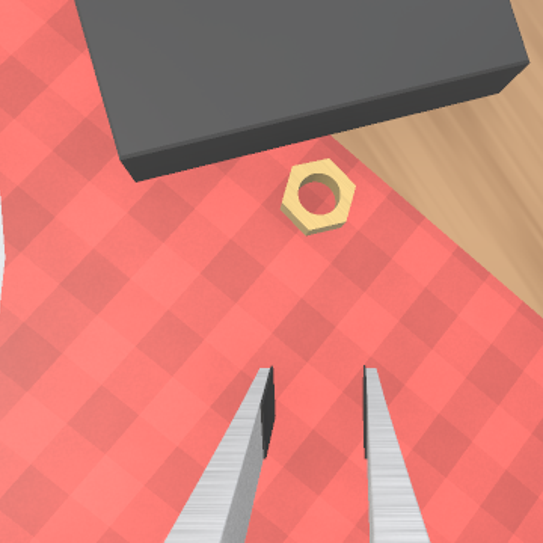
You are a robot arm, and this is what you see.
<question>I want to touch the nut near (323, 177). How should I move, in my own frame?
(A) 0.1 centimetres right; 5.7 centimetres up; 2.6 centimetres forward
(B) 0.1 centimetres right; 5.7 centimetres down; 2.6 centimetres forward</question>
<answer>A</answer>
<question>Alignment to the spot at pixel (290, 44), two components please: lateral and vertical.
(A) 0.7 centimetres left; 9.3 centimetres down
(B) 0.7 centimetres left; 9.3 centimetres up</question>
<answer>B</answer>
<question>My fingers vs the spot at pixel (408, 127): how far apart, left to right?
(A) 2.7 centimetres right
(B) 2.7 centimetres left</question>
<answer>A</answer>
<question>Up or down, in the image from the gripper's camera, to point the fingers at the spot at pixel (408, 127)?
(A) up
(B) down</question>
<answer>A</answer>
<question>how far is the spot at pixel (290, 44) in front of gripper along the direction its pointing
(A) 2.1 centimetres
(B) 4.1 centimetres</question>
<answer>A</answer>
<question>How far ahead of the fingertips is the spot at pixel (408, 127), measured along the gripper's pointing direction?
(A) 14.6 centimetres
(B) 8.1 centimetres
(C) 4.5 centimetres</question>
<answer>C</answer>
